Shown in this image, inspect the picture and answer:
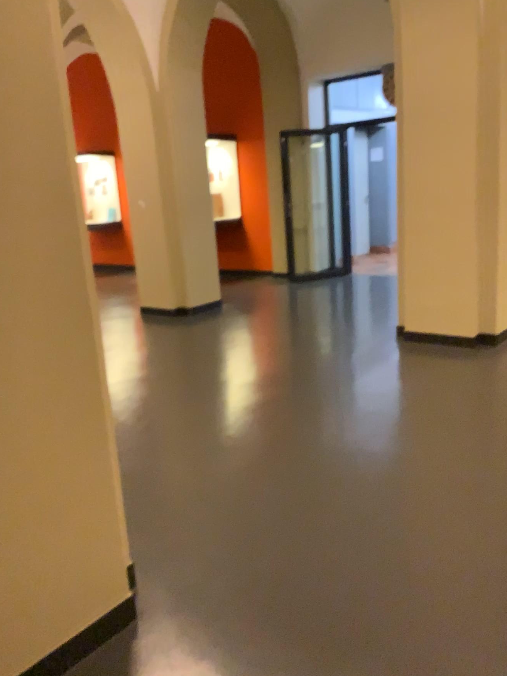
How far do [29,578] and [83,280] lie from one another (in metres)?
0.86

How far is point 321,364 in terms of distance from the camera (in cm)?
485

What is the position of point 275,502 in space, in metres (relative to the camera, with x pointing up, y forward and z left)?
(-0.74, 2.80, -0.10)

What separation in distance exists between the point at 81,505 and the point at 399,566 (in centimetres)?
117

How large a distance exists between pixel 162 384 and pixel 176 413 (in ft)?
2.05

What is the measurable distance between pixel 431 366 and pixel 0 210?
3699 mm

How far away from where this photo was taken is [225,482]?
302 centimetres

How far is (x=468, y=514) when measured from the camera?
102 inches

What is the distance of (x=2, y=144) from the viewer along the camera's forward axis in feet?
5.12

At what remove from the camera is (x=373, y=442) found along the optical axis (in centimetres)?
339

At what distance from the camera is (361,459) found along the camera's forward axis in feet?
10.4

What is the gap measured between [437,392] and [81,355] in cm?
285

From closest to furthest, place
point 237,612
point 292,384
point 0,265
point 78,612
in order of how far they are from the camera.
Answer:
point 0,265 < point 78,612 < point 237,612 < point 292,384

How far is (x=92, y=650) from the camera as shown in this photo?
6.36ft

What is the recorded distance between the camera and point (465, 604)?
2.07 meters

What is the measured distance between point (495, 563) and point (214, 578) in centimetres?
101

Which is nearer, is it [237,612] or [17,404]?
[17,404]

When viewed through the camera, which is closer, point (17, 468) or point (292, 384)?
point (17, 468)

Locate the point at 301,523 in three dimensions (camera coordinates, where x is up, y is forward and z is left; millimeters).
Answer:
(-775, 2623, -199)

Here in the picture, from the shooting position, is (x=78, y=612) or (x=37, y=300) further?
(x=78, y=612)

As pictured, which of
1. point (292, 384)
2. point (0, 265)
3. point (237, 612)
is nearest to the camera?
point (0, 265)

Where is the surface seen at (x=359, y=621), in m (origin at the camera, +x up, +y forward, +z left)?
(-0.91, 2.02, -0.34)

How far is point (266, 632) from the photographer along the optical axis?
199cm
